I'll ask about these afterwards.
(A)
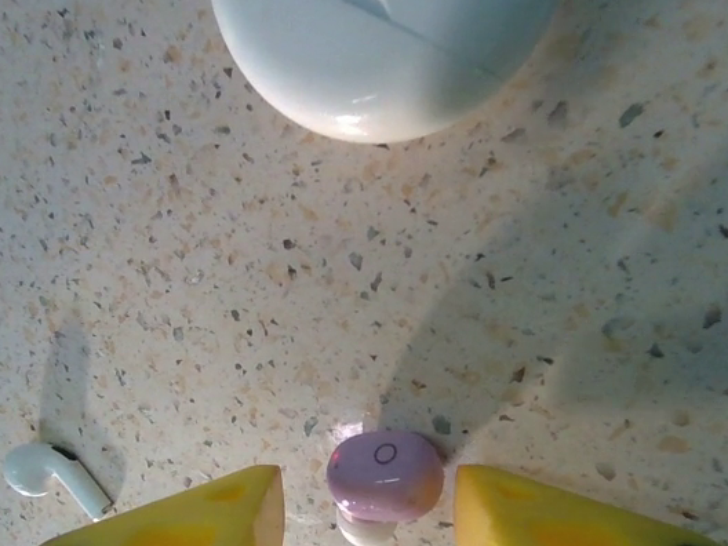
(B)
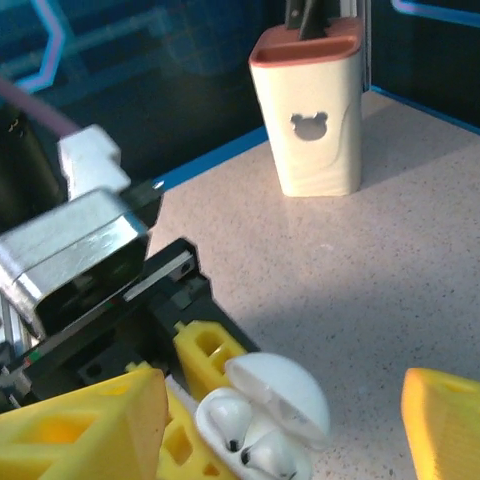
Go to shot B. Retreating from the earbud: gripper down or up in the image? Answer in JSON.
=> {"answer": "up"}
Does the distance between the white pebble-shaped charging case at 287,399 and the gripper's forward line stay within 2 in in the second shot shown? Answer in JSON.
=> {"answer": true}
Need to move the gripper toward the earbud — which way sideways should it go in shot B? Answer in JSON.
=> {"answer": "left"}
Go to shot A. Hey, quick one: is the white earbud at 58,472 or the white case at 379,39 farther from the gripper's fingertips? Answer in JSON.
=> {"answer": "white earbud"}
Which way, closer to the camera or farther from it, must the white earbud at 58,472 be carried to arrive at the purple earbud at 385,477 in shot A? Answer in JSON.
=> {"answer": "closer"}
